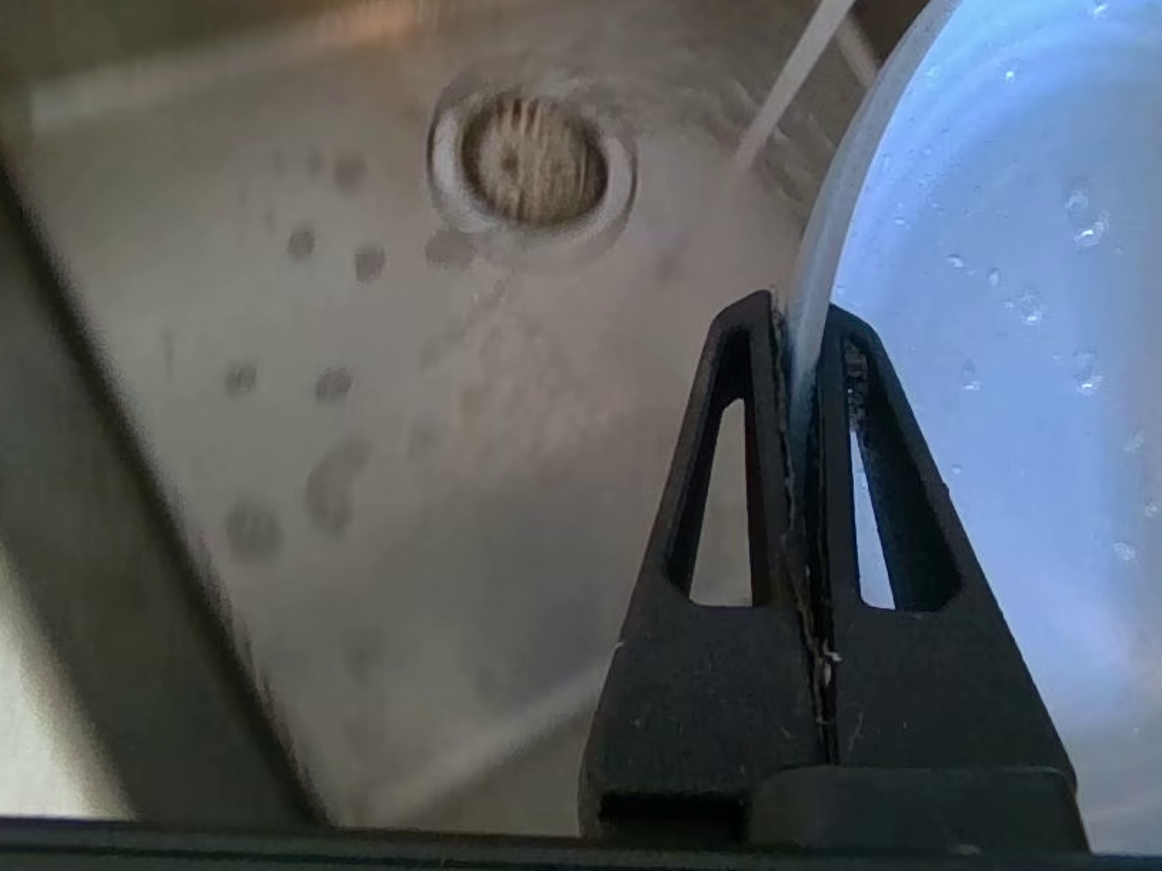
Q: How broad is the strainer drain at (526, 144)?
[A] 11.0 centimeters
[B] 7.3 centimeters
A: A
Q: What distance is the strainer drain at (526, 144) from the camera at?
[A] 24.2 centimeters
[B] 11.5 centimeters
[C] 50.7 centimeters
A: C
